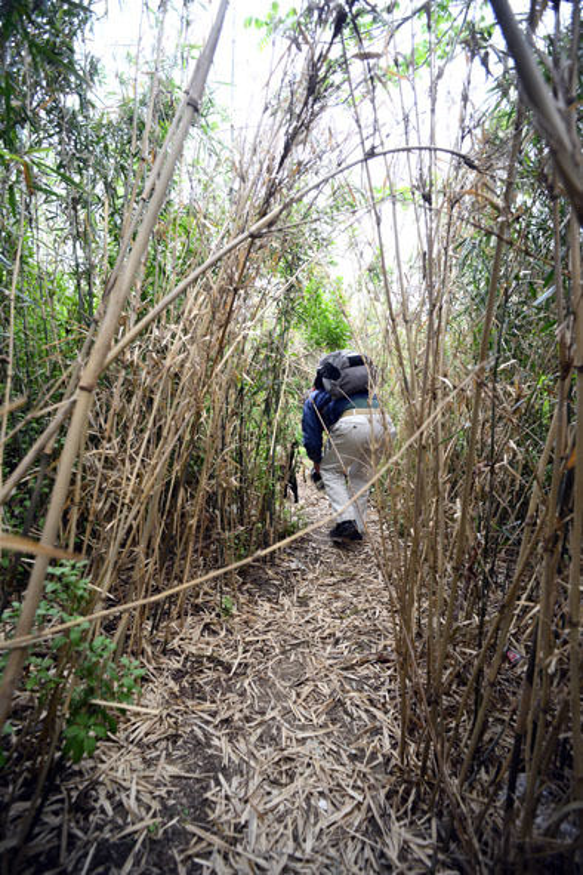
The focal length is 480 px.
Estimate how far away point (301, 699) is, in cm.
187.0
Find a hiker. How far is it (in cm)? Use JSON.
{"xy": [345, 436], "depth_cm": 342.7}
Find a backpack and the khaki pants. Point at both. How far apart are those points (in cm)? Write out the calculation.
Backpack: at (345, 373), depth ≈ 337.6 cm
Khaki pants: at (352, 461), depth ≈ 352.6 cm
Offset in the image plane ≈ 62.3 cm
Depth offset = 352.6 - 337.6 = 15.0 cm
Total distance = sqrt(offset in the image plane^2 + depth offset^2) = sqrt(62.3^2 + 15.0^2) = 64.1 cm
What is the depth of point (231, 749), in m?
1.645
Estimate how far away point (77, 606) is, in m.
1.429
